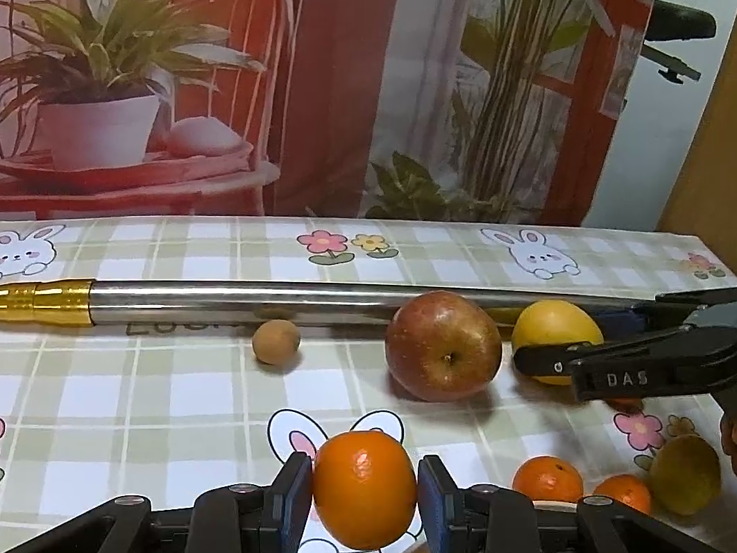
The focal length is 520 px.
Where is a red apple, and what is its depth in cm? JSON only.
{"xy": [443, 347], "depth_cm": 25.2}
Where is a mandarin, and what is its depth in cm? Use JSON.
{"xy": [364, 490], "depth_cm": 13.1}
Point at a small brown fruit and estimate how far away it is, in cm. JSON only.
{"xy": [275, 343], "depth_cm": 27.1}
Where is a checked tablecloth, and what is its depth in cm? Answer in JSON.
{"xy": [94, 399], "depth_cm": 24.1}
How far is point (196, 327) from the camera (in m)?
0.293
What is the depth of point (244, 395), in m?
0.262
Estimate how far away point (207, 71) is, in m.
0.455
